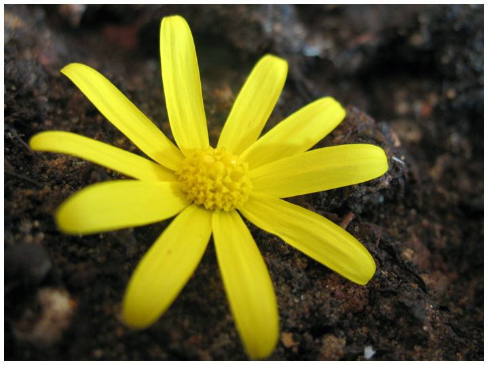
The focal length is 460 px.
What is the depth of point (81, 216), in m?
0.041
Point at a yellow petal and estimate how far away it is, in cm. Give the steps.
Pixel: (101, 155)
Edges: (33, 136), (177, 178)
Span in the image = √((177 − 33)² + (178 − 136)²) = 150 px
True span ≈ 1.5 cm
Depth = focal length × true span ÷ span in the image = 460 × 1.5 ÷ 150 = 4.6 cm
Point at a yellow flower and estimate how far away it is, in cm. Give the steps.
Pixel: (214, 187)
Edges: (41, 133), (372, 258)
Span in the image = √((372 − 41)² + (258 − 133)²) = 354 px
True span ≈ 3.9 cm
Depth = focal length × true span ÷ span in the image = 460 × 3.9 ÷ 354 = 5.1 cm
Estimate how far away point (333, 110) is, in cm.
5.5
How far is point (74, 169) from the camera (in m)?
0.053
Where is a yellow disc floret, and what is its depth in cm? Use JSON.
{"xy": [215, 179], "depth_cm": 5.0}
